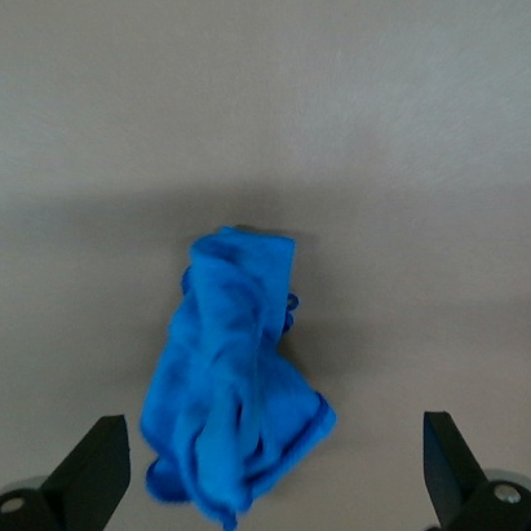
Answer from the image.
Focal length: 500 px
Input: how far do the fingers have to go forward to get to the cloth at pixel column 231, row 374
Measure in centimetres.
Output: 6.4
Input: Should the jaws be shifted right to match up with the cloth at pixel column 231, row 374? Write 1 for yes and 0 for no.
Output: 0
